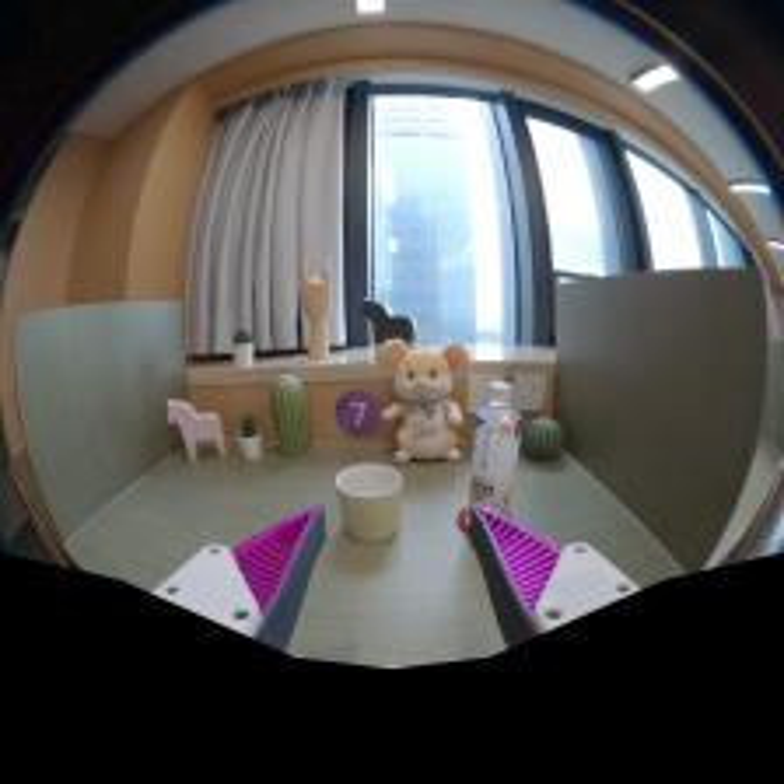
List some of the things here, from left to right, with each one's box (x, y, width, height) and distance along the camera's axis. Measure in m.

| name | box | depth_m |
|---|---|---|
| pink horse figurine | [168, 399, 60, 63] | 0.610 |
| gray curtain | [186, 77, 160, 280] | 0.870 |
| small potted plant | [234, 329, 22, 39] | 0.714 |
| round green cactus | [234, 329, 18, 17] | 0.715 |
| small potted plant | [238, 413, 24, 45] | 0.645 |
| green cactus figurine | [270, 374, 38, 84] | 0.644 |
| wooden hand model | [298, 256, 34, 104] | 0.766 |
| white cup | [336, 462, 66, 80] | 0.452 |
| black horse figurine | [360, 301, 56, 42] | 0.754 |
| mouse plush toy | [378, 340, 91, 122] | 0.633 |
| plastic bottle | [469, 382, 53, 136] | 0.366 |
| round green cactus | [522, 416, 42, 46] | 0.599 |

